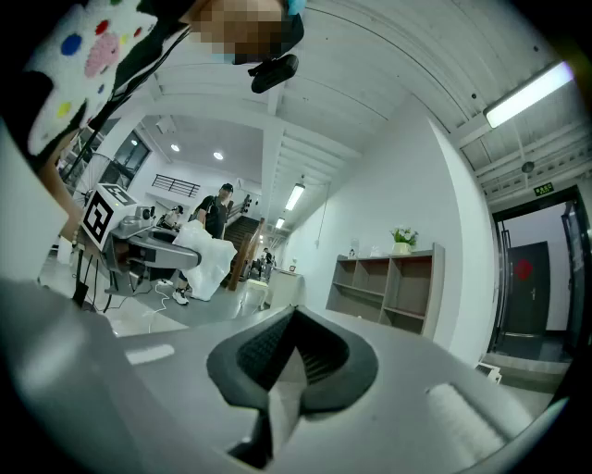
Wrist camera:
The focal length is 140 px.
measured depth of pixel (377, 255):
0.9 metres
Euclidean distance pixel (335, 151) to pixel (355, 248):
1.6 metres
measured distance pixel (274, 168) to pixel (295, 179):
0.6 metres
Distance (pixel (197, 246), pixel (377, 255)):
1.0 metres
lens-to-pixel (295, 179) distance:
2.9 metres
